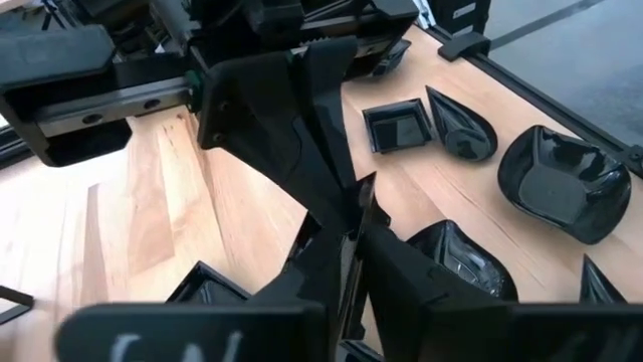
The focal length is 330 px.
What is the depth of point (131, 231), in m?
0.335
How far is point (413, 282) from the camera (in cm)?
6.6
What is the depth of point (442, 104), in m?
0.327
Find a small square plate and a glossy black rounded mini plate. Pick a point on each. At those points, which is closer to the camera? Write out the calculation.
Small square plate: pixel (398, 126), depth ≈ 33.6 cm
Glossy black rounded mini plate: pixel (564, 181), depth ≈ 25.1 cm
Compare the depths: 25.1 < 33.6
Answer: glossy black rounded mini plate
